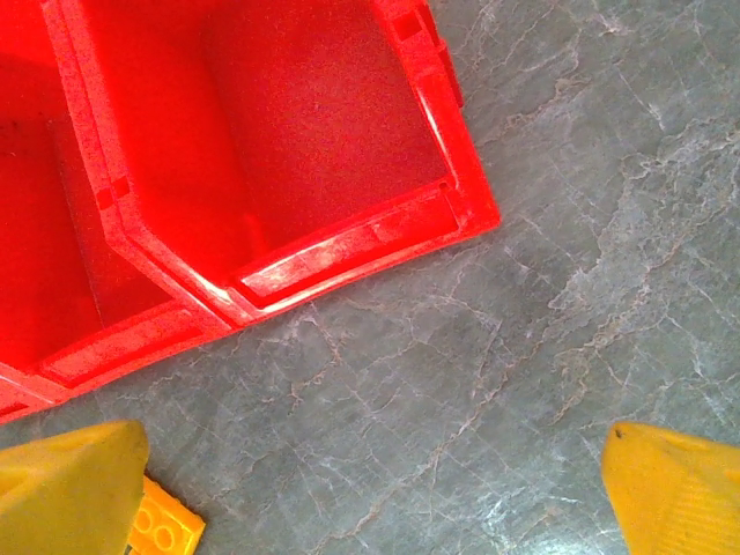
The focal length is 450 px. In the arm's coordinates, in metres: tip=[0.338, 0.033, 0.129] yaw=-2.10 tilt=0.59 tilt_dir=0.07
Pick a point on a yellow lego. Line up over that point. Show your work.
Yellow lego: at (165, 528)
Going straight down, the gripper lands at: (468, 359)
Gap right in the image ≈ -0.156 m
Gap up in the image ≈ -0.096 m
Image right, in the arm's axes = (cos(yaw), sin(yaw)) = (cos(-2.10), sin(-2.10)) = (-0.505, -0.863)
Image up, in the arm's axes = (-sin(yaw), cos(yaw)) = (0.863, -0.505)
Move = gap right * image right + gap up * image up = -0.156 * (-0.505, -0.863) + (-0.096) * (0.863, -0.505) = (-0.004, 0.183) m
Goal = tip + move = (0.338, 0.033) + (-0.004, 0.183) = (0.334, 0.216) m
Length of the move = sqrt((-0.004)^2 + 0.183^2) = 0.183 m
Lined up already (within 0.02 m)? 0.183 >= 0.02, so no
